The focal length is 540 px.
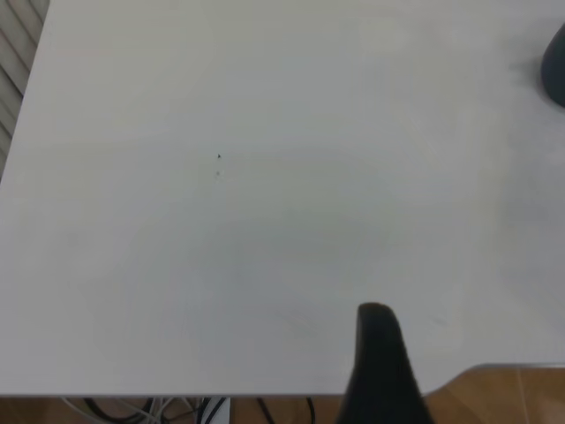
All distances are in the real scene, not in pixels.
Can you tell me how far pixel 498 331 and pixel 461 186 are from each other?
0.14m

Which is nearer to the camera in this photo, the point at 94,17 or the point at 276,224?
the point at 276,224

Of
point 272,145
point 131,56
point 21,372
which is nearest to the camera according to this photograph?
point 21,372

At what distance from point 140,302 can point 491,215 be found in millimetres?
332

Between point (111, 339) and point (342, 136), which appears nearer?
point (111, 339)

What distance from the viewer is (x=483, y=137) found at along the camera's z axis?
1.805 feet

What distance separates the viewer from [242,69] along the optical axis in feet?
1.96

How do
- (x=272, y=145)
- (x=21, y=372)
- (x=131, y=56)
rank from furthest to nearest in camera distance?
(x=131, y=56), (x=272, y=145), (x=21, y=372)

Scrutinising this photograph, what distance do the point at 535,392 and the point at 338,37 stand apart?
1.09 metres

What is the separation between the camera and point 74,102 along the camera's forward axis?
58.3 cm

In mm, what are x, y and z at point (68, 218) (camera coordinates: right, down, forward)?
(-211, 0, 522)

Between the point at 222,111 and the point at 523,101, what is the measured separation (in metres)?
0.32

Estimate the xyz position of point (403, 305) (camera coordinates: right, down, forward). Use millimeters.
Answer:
(100, 76, 474)

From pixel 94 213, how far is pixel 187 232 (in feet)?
0.31

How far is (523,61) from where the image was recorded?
23.32 inches

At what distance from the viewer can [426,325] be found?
18.35 inches

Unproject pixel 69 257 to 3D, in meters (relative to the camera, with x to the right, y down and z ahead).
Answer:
(-0.202, 0.036, 0.504)

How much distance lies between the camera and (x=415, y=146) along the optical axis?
54.8cm

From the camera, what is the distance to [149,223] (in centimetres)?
51.7

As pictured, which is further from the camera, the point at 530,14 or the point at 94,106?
the point at 530,14

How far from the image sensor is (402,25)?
0.62 m

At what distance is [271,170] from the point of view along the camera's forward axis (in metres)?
0.54

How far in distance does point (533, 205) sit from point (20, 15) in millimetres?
701
